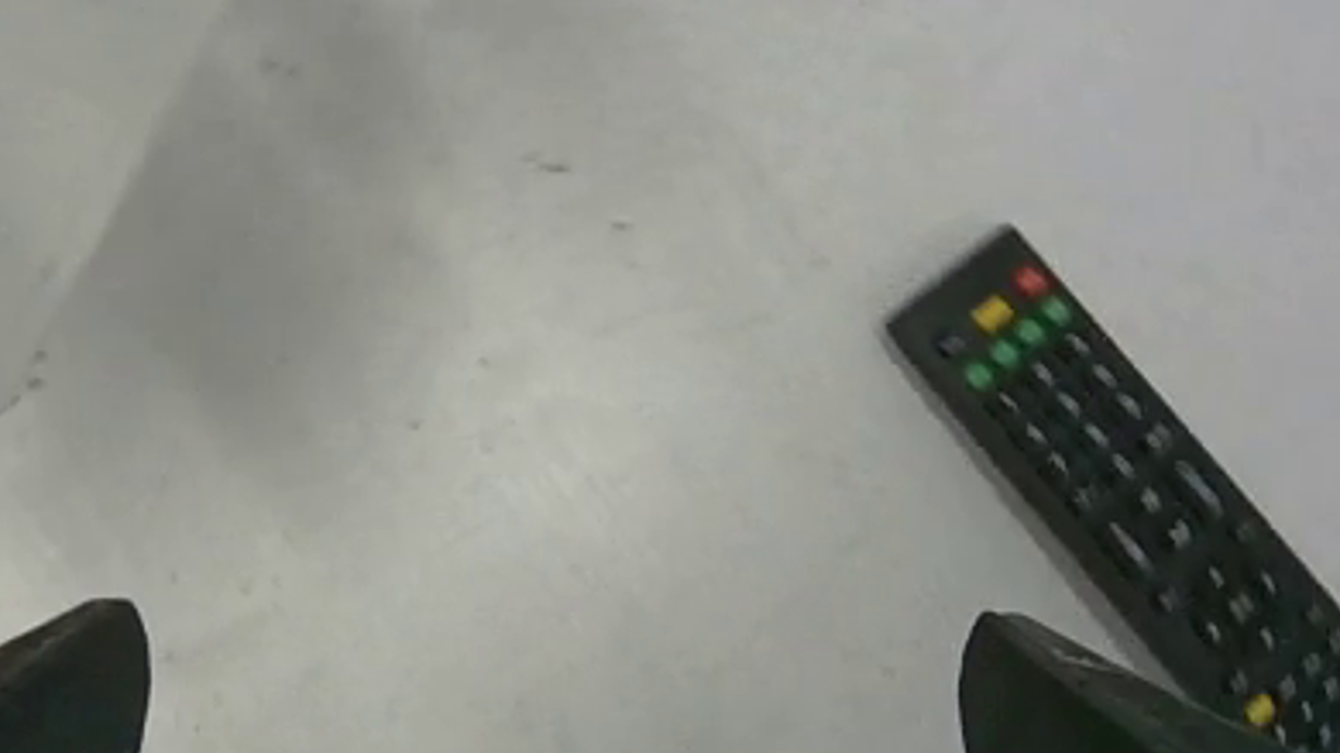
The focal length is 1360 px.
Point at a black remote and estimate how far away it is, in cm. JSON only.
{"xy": [1053, 404], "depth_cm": 36.6}
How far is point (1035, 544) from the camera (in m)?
0.379
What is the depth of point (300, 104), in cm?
37.5
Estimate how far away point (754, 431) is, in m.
0.376
